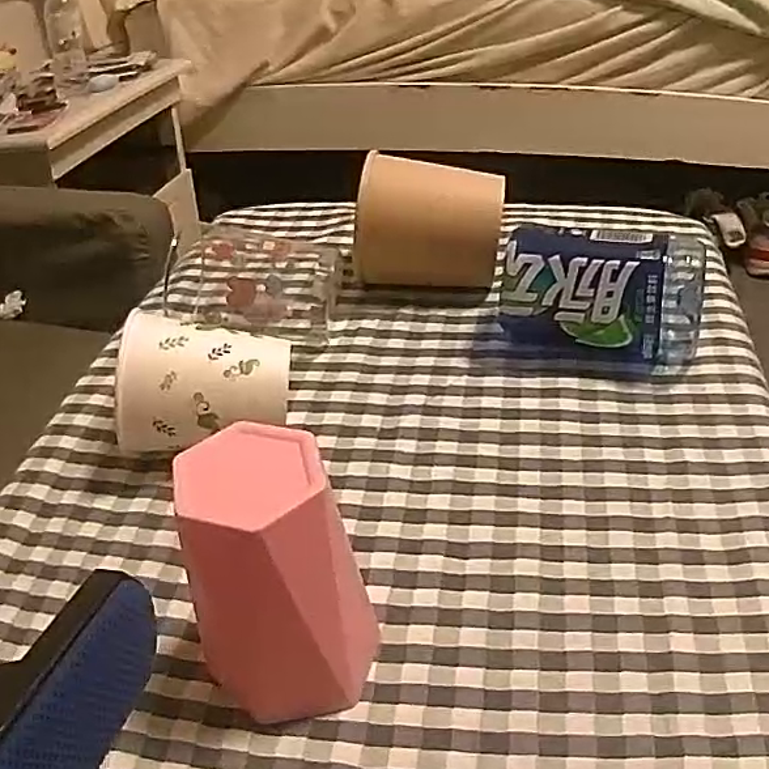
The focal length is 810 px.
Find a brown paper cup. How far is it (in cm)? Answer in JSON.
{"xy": [430, 224], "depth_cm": 47.8}
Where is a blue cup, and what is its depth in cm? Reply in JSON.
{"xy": [600, 292], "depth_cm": 42.3}
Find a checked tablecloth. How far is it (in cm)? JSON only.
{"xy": [561, 649], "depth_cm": 29.0}
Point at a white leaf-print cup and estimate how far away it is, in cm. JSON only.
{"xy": [202, 377], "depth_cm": 35.0}
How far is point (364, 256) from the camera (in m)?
0.48
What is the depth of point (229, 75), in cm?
148.3
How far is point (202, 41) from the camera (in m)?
1.47
